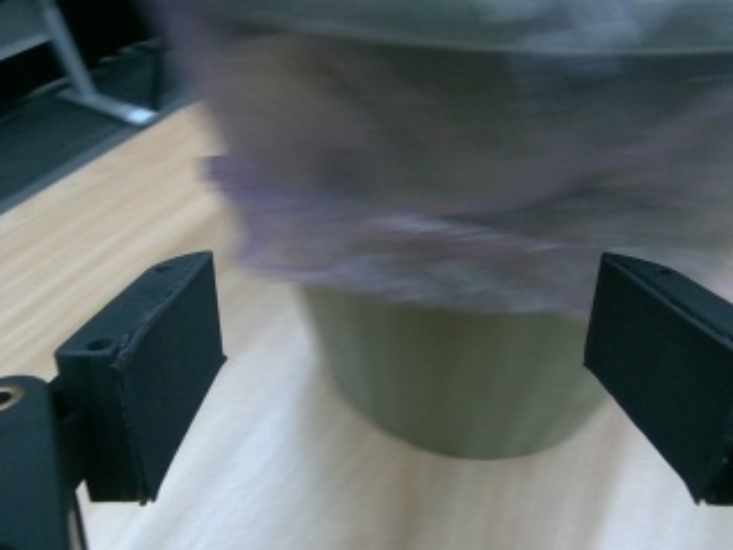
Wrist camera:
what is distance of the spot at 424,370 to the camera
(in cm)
approx. 17.6 centimeters

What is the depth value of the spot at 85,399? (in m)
approx. 0.064 meters

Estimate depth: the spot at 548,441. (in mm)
approx. 215 millimeters

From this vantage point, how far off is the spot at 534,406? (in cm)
approx. 18.6 centimeters

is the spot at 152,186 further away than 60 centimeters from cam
no

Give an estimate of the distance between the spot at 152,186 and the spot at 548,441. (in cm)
approx. 32.6 centimeters

